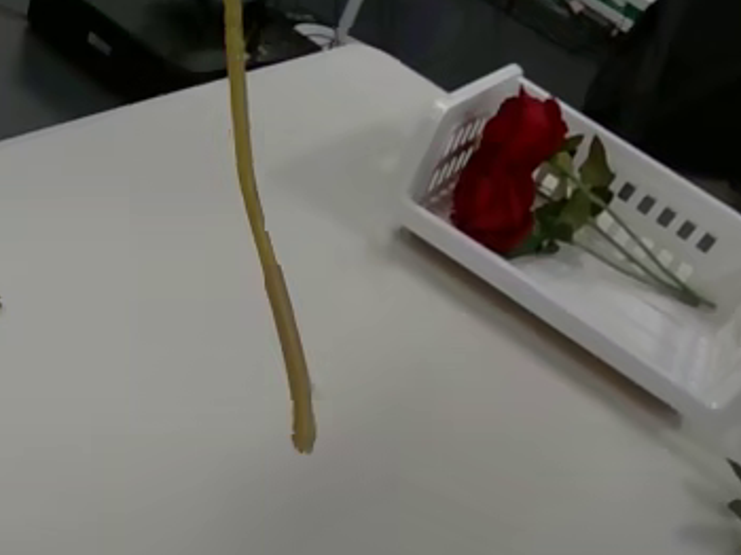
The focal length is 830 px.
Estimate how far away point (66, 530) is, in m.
0.403
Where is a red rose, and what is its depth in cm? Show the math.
Position in the image: (498, 206)
Opposite edges: (457, 179), (532, 222)
Size in the image = sqrt((532 - 457)**2 + (222 - 179)**2) = 86 px
Real size ~ 8.2 cm
Depth = focal length * real size / size in the image = 830 * 8.2 / 86 = 79.1 cm
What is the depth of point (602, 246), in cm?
91.0
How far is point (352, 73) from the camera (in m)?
1.026
